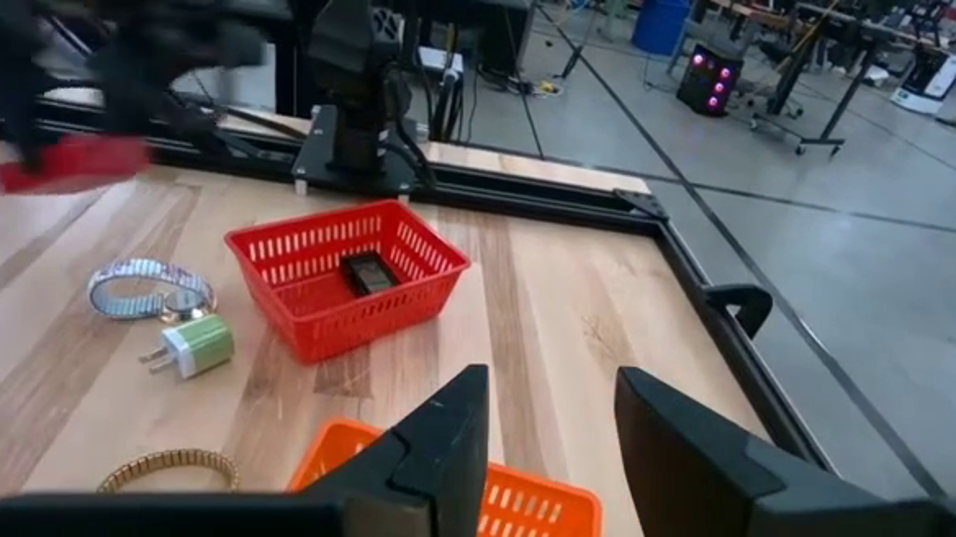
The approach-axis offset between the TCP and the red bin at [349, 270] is 0.348 m.
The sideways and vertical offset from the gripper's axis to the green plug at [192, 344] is 0.214 m left and 0.093 m down.
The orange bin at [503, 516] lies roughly 0.212 m from the fingertips.
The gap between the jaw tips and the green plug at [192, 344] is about 0.317 m.
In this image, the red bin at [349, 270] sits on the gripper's left.
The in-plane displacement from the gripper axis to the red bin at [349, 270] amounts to 0.147 m left and 0.085 m down.
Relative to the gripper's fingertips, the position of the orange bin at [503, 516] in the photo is lower.
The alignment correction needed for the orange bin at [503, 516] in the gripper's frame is 0.011 m left and 0.161 m down.
